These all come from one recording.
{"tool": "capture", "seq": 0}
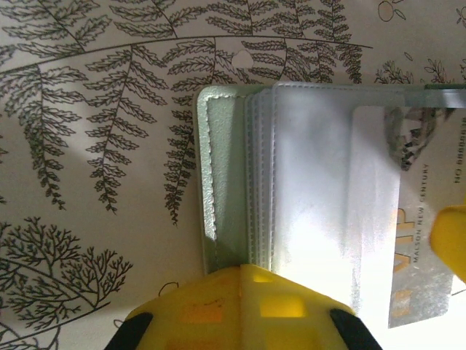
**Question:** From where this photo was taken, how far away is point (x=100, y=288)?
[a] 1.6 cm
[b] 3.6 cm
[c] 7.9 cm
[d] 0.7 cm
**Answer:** [c]

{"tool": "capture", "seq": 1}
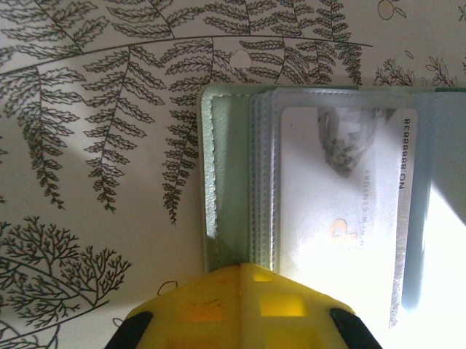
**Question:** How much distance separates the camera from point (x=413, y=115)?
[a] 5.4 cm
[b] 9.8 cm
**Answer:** [b]

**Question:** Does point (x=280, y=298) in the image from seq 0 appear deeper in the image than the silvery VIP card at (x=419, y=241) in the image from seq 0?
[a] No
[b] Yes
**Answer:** [a]

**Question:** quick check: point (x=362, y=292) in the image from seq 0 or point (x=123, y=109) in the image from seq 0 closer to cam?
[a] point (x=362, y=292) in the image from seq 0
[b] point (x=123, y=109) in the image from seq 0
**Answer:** [b]

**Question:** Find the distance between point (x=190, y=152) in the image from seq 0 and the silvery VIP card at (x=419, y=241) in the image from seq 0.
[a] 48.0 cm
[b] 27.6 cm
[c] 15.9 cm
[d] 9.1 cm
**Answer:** [d]

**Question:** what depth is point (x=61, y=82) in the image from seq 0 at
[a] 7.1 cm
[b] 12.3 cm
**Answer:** [a]

